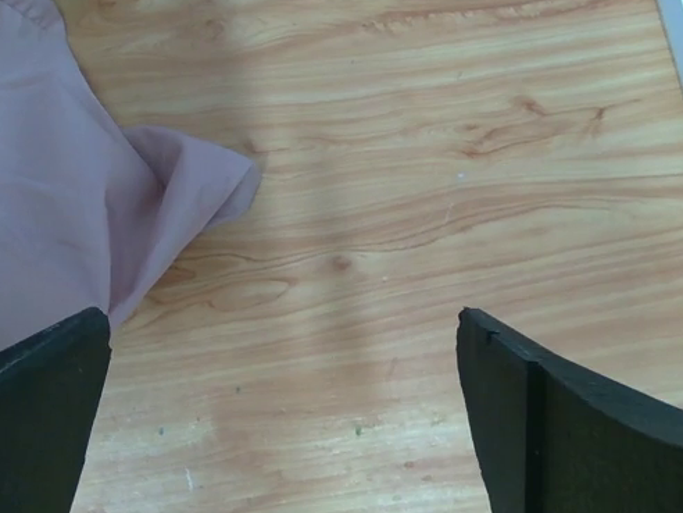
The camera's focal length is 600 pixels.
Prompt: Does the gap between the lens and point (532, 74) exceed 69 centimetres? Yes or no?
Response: No.

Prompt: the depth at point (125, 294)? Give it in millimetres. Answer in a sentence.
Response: Point (125, 294) appears at a camera distance of 263 millimetres.

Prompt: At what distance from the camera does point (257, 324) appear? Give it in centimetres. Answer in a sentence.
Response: The range from the camera to point (257, 324) is 32.1 centimetres.

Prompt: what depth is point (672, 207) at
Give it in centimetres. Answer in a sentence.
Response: From where the picture was taken, point (672, 207) is about 34.0 centimetres away.

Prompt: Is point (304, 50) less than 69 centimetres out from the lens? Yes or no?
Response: Yes.

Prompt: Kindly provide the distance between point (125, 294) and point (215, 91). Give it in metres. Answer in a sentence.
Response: Point (125, 294) and point (215, 91) are 0.137 metres apart.

